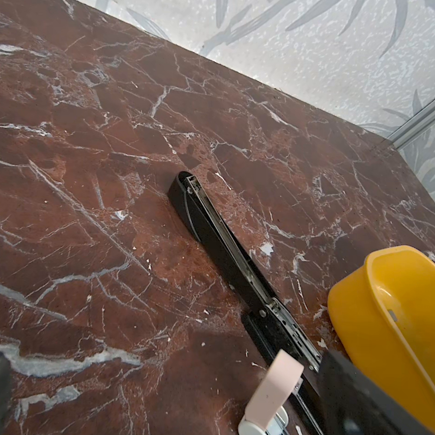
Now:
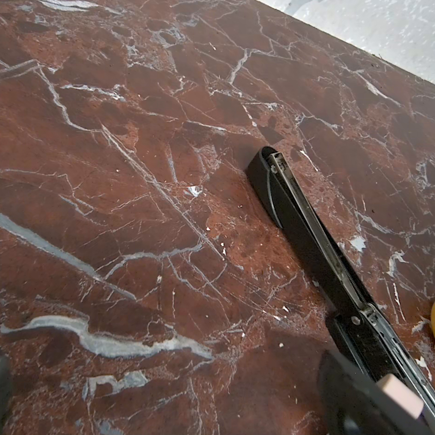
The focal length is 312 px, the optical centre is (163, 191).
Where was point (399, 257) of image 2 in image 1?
[301, 257]
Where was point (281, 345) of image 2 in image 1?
[203, 344]
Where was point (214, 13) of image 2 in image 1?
[135, 55]
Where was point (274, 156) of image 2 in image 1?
[189, 179]
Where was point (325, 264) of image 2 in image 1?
[235, 268]
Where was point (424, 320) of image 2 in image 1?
[323, 307]
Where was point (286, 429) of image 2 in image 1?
[209, 417]
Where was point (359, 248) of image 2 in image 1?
[268, 252]
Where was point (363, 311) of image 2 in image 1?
[268, 305]
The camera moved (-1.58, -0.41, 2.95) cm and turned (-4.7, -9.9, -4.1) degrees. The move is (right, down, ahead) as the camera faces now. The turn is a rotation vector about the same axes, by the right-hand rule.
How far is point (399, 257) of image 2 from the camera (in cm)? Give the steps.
In image 1: (301, 257)
Lens distortion: small
With the camera's turn undone = (301, 257) rotated by (4.7, 9.9, 4.1) degrees = (364, 248)
Parallax in x = 364 - 399 = -35 px
Pixels from centre = 364 - 163 = 201 px
Depth = (focal length · move right - pixels from centre · move ahead) / parallax = (312 · (-1.58) - 201 · 2.95) / (-35) = (-492.96 - 592.95) / (-35) = -1085.91 / (-35) = 31.0 cm
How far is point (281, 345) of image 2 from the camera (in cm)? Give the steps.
In image 1: (203, 344)
Lens distortion: small, but non-square pixels can throw off triangulation
Depth ≈ 22.2 cm
